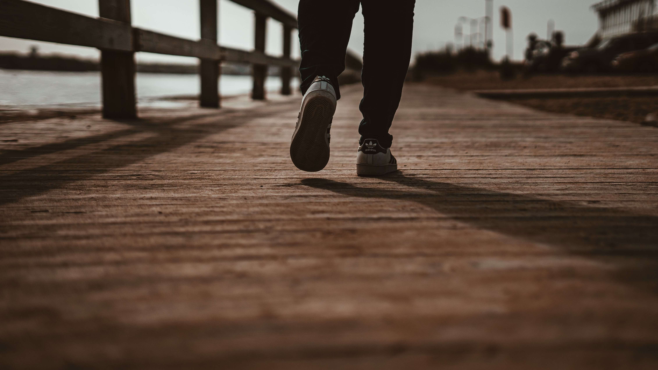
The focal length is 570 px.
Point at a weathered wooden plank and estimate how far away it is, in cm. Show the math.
Position in the image: (176, 45)
Edges: (135, 39), (220, 52)
Size in the image = √((220 - 135)² + (52 - 39)²) = 86 px
Physical size ≈ 52.7 cm
Depth = focal length · physical size / size in the image = 570 · 52.7 / 86 = 349.3 cm
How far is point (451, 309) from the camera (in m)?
1.440
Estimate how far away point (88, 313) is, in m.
1.430
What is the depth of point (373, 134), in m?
2.124
